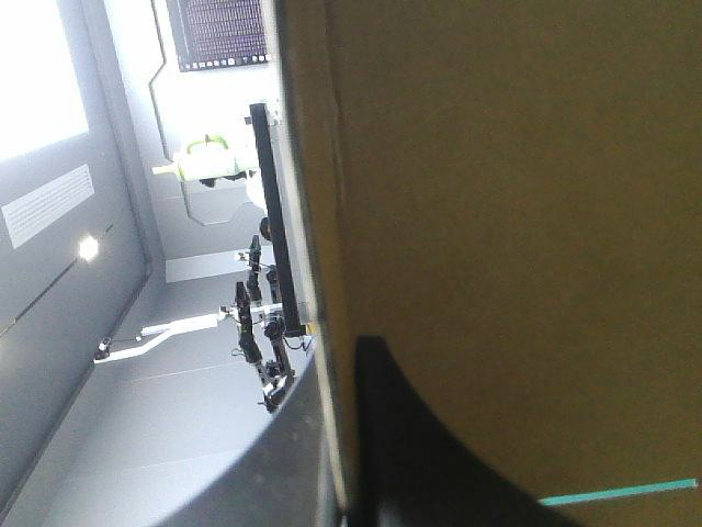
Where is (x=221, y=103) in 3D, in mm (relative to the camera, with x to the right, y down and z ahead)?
(-1242, -1312, 5374)

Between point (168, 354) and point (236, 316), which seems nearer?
point (236, 316)

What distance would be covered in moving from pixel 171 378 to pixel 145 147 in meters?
2.16

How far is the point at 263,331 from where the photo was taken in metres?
2.43

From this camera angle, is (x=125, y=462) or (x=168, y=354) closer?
(x=125, y=462)

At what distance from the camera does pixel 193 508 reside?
6.2 centimetres

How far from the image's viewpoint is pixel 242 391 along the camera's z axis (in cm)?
420.0

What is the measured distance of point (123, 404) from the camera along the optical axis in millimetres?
4087

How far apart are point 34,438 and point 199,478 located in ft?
3.55

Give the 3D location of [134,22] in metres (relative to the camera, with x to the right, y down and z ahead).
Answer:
(-1.876, -1.891, 4.838)

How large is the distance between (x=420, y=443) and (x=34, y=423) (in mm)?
4125

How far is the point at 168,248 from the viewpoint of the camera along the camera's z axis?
5537 millimetres

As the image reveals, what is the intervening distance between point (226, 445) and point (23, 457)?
1.22m

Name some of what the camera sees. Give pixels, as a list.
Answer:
- board [527,220]

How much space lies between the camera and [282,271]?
6.684ft

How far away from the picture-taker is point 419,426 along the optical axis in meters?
0.08

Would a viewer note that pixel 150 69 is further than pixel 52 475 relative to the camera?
Yes

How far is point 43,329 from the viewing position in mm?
3647
